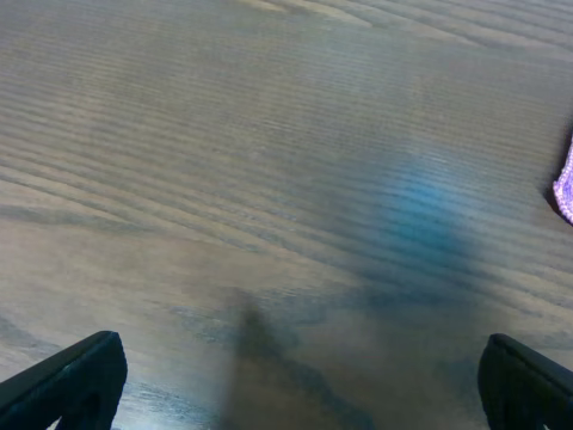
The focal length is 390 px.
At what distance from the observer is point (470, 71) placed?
24.6cm

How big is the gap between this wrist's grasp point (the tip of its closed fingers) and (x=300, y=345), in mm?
81

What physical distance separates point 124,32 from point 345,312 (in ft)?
0.770

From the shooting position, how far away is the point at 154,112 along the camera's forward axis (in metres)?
0.233

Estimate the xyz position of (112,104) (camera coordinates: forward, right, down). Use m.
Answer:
(0.236, -0.105, -0.067)

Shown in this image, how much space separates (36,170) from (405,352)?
0.214 meters

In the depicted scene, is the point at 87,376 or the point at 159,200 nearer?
the point at 87,376

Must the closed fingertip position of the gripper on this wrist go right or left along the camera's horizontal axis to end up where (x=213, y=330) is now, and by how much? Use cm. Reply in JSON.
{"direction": "left", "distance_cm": 3.5}

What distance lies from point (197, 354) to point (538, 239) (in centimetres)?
17.6

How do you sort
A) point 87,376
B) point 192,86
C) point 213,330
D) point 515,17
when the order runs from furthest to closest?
point 515,17 > point 192,86 > point 213,330 > point 87,376

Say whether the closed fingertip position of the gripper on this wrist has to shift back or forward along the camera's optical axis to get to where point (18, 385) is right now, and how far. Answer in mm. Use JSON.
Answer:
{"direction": "back", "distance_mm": 28}

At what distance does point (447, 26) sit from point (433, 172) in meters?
0.124

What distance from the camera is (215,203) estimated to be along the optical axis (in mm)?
205

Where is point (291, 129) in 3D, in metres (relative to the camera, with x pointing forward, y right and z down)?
(0.226, 0.003, -0.050)

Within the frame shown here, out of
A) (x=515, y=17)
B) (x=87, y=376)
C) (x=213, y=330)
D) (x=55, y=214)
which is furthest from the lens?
(x=515, y=17)

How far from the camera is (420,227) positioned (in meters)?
0.196

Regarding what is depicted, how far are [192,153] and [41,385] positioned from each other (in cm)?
16.4

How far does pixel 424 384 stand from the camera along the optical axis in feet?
0.537

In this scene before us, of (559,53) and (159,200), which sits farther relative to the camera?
(559,53)

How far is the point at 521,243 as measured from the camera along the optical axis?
19.1 centimetres

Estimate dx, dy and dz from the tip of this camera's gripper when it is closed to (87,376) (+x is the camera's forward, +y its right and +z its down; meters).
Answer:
(-0.014, -0.044, 0.000)

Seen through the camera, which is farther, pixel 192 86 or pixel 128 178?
pixel 192 86

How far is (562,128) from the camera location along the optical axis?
0.733 ft

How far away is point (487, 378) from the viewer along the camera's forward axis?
0.090m

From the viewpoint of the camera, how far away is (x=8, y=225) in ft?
0.660

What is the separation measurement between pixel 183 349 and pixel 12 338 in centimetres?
7.7

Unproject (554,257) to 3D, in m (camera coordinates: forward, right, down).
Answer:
(0.187, 0.134, 0.021)
